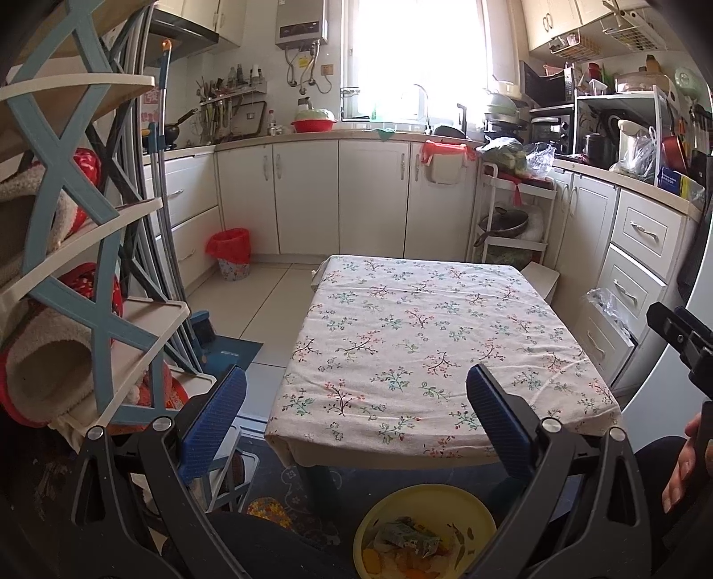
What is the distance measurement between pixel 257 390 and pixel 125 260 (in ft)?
2.070

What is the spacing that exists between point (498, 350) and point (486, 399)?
35.5cm

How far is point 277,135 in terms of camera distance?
1.276 meters

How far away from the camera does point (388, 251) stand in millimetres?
1550

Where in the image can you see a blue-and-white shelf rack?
(89, 276)

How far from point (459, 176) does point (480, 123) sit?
76.5 centimetres

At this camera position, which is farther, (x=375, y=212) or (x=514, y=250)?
(x=375, y=212)

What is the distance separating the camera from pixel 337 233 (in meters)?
1.533

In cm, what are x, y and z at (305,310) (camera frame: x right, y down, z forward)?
(-22.6, 9.3, 125.0)

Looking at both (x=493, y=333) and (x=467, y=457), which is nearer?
(x=467, y=457)

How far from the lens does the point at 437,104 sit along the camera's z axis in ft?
4.941

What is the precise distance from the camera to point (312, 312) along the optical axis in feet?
1.573

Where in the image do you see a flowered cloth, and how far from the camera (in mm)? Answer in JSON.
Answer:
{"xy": [428, 338], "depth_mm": 426}

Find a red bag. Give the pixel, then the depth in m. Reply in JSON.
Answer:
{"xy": [230, 252], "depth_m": 1.388}

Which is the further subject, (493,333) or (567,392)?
(493,333)

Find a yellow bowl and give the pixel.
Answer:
(428, 529)

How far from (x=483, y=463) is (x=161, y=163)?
87.6cm

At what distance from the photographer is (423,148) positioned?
120.1 centimetres

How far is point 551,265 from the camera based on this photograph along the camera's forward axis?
44.10 inches

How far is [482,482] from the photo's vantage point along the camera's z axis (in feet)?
1.747

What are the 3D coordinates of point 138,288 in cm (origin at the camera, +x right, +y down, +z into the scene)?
(-43.1, -0.2, 42.5)
